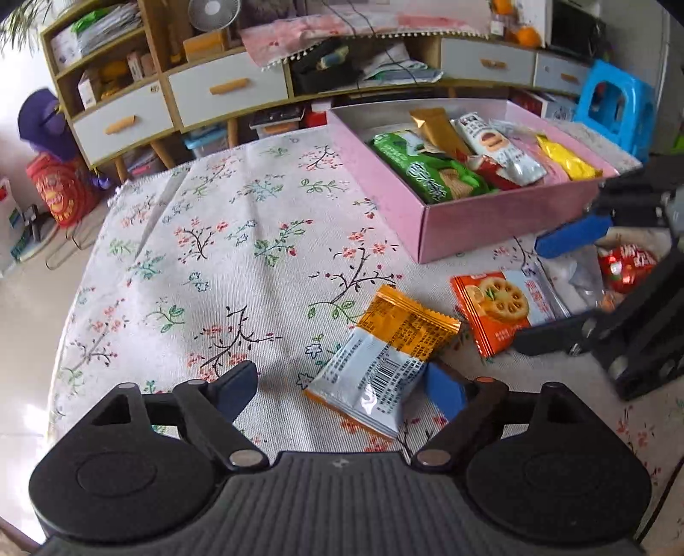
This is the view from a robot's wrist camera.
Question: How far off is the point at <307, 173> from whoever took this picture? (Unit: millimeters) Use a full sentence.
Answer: The depth of the point at <307, 173> is 287 millimeters.

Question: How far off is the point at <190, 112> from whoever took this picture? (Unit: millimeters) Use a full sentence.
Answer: The depth of the point at <190, 112> is 829 millimeters.

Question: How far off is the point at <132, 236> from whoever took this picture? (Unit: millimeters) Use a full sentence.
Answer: The depth of the point at <132, 236> is 255 millimeters.

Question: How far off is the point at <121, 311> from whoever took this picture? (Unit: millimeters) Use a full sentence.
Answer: The depth of the point at <121, 311> is 197 millimeters.

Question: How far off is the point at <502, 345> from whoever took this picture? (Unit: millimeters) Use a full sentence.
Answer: The depth of the point at <502, 345> is 146 millimeters.

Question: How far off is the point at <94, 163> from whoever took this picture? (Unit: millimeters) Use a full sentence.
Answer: The depth of the point at <94, 163> is 819 millimeters.

